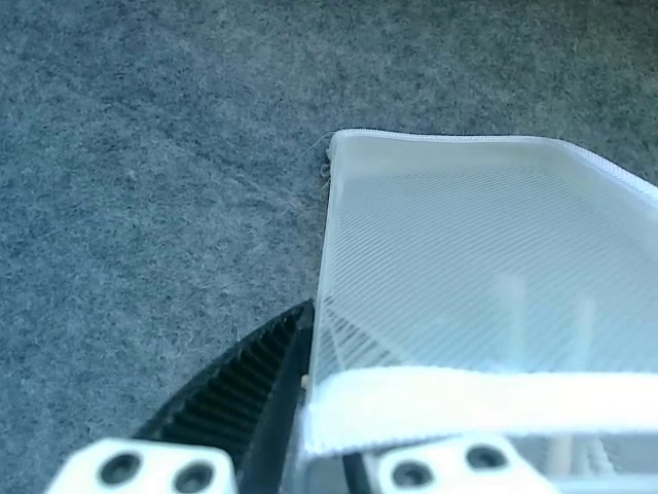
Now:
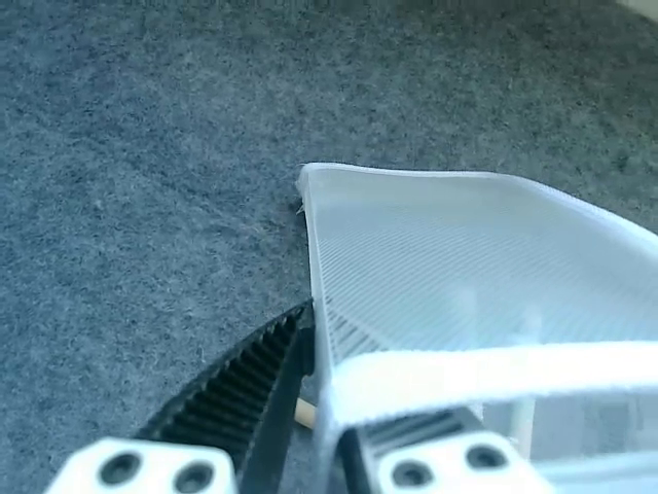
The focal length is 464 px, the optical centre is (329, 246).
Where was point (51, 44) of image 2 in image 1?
[80, 1]
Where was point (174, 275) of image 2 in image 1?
[209, 250]
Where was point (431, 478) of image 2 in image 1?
on the gripper
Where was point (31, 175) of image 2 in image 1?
[63, 142]
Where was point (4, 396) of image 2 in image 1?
[43, 367]
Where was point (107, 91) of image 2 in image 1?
[138, 52]
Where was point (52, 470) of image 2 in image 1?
[91, 442]
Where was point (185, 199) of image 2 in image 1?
[220, 170]
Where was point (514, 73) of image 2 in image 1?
[580, 33]
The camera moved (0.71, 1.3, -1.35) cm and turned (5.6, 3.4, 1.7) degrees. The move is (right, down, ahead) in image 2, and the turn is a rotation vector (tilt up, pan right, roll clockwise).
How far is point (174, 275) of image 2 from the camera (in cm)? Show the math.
Same point in image 1: (209, 250)
Lens distortion: small
With the camera's turn undone = (209, 250) rotated by (-5.6, -3.4, -1.7) degrees = (179, 300)
Shift in y = 300 - 275 = 25 px
Pixels from centre = 300 - 246 = 54 px
Depth = (focal length * move down - pixels from centre * move ahead) / shift = (464 * 1.3 - 54 * (-1.35)) / 25 = (603.2 - (-72.9)) / 25 = 676.1 / 25 = 27.0 cm
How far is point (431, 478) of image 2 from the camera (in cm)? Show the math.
Same point in image 1: it moves with the camera, so can't triangulate
Estimated depth: about 7.3 cm
